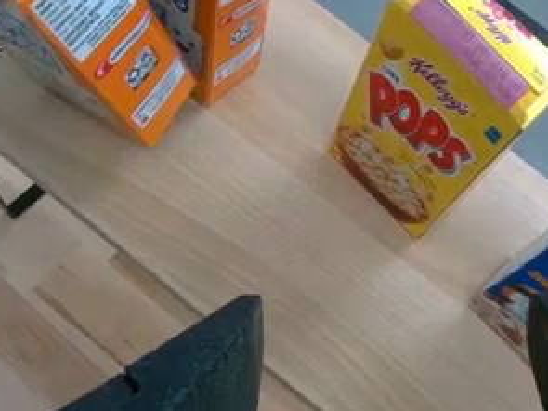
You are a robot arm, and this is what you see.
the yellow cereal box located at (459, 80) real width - 7.1 centimetres
